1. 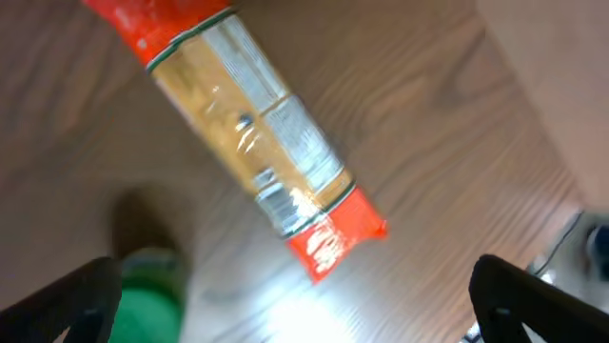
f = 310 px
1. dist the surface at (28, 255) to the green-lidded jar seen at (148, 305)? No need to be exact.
Somewhere around 14 cm.
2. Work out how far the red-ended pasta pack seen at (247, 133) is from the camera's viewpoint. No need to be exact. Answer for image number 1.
25 cm.
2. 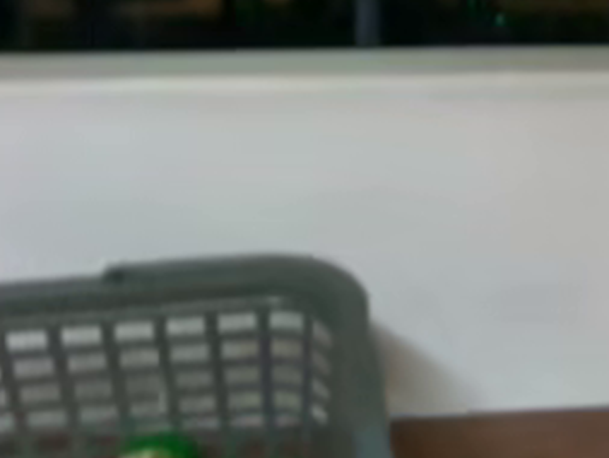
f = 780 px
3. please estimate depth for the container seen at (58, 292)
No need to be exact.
Somewhere near 59 cm.
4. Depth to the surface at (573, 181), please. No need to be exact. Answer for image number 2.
Its depth is about 69 cm.
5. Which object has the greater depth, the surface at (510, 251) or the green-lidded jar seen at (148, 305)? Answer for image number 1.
the surface at (510, 251)
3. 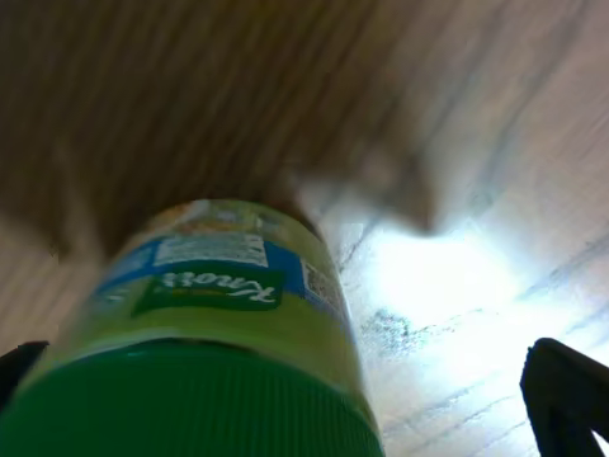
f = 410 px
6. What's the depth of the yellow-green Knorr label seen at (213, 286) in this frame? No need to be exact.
Somewhere near 7 cm.
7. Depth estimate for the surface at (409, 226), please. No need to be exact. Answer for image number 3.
About 12 cm from the camera.
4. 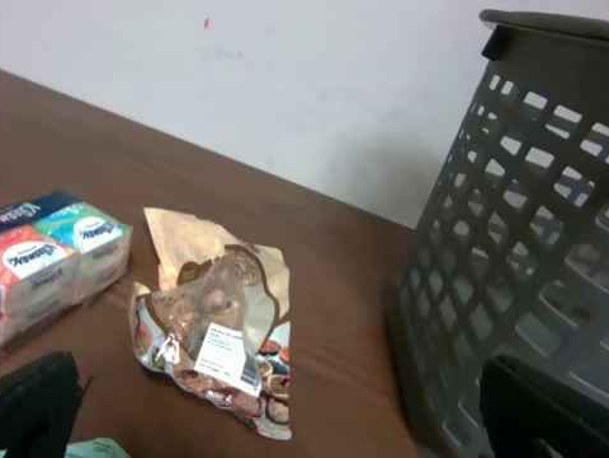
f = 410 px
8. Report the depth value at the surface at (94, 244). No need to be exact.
Roughly 28 cm from the viewpoint.
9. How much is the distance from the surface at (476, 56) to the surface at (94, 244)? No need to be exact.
About 49 cm, straight-line.
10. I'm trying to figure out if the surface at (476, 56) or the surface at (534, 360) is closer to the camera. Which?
The surface at (534, 360) is closer.
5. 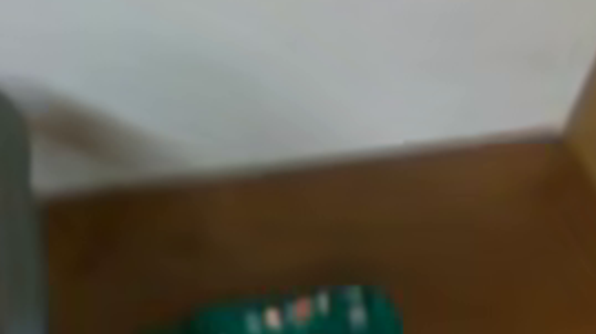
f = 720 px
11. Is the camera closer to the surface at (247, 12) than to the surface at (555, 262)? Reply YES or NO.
YES
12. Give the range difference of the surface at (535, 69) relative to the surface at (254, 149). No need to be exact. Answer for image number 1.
9 cm more distance.
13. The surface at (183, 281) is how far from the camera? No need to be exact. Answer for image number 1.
About 25 cm from the camera.
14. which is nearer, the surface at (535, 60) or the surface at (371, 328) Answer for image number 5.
The surface at (371, 328) is nearer.
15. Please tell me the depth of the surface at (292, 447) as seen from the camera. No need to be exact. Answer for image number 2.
Roughly 64 cm.
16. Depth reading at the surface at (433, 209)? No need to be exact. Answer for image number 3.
Depth: 12 cm.
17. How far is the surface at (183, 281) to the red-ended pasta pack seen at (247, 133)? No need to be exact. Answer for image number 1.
The distance is about 13 cm.
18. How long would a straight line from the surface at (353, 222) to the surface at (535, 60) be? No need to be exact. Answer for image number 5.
I'd say 27 cm.
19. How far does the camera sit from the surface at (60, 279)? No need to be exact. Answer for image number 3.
I'd say 12 cm.
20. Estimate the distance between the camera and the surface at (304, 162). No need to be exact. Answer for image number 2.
That's 71 cm.
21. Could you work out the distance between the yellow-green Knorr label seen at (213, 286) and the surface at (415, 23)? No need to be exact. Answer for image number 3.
It's about 8 cm.
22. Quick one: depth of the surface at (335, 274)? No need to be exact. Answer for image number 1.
It's roughly 32 cm from the lens.
